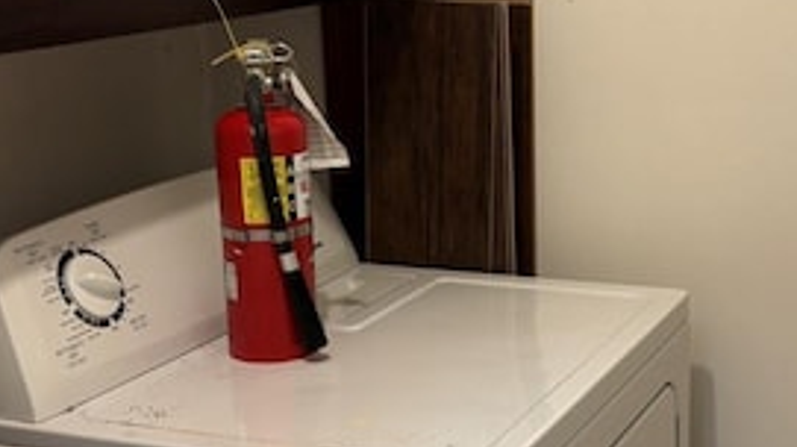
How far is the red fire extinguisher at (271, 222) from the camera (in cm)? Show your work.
Edges: (251, 42), (279, 363)
Physical size ~ 37.8 cm
Size in the image = sqrt((279 - 251)**2 + (363 - 42)**2) = 322 px
Focal length ~ 1460 px
Depth = focal length * physical size / size in the image = 1460 * 37.8 / 322 = 171.4 cm
